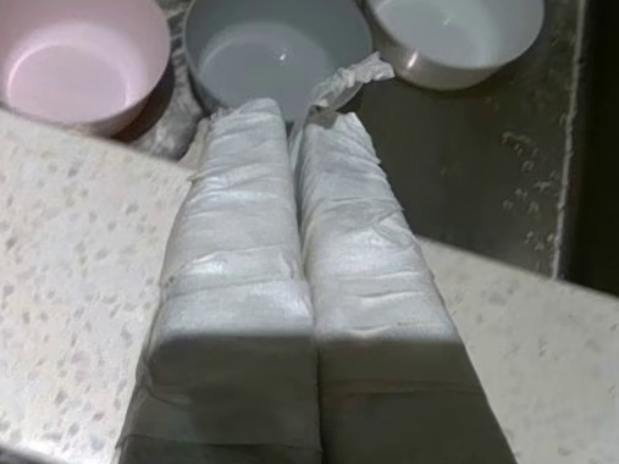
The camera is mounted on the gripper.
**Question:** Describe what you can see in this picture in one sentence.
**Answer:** Your two gripper fingers, wrapped in whitish material, reach over a speckled pale countertop toward a pink, a grey and a white bowl by a dark sink.

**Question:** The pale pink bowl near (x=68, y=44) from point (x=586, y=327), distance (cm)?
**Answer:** Taking depth into account, the pale pink bowl near (x=68, y=44) and point (x=586, y=327) are 38.4 cm apart.

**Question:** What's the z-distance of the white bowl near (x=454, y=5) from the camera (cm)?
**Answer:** The range from the camera to the white bowl near (x=454, y=5) is 56.7 cm.

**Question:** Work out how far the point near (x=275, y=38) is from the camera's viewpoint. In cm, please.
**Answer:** The camera's distance to the point near (x=275, y=38) comes out to 53.5 cm.

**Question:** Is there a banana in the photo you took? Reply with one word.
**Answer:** No

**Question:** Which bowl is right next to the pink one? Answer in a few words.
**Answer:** The grey bowl

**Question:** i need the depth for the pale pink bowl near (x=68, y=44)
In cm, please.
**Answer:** The depth of the pale pink bowl near (x=68, y=44) is 50.6 cm.

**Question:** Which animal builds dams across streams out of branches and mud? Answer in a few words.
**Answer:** The beaver

